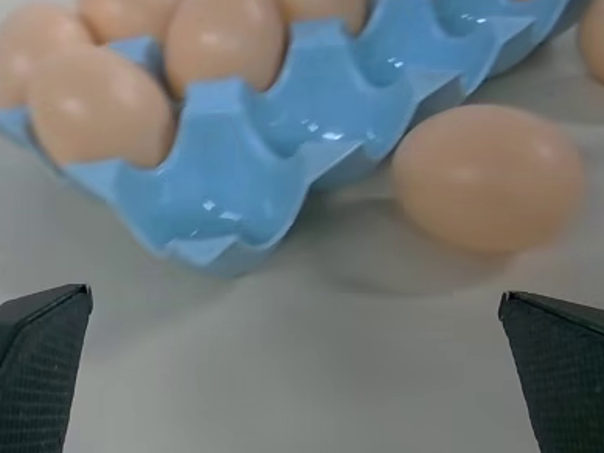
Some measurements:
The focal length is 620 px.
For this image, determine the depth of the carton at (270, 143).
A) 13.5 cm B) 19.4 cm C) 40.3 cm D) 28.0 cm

B)

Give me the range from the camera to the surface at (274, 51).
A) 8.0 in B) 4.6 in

A)

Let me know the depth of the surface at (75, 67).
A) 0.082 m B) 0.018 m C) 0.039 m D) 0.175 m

D)

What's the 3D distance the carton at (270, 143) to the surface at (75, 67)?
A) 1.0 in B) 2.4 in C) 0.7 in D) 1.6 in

B)

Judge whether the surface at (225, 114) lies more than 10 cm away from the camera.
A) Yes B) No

A)

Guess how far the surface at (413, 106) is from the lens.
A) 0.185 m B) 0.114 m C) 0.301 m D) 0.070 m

A)

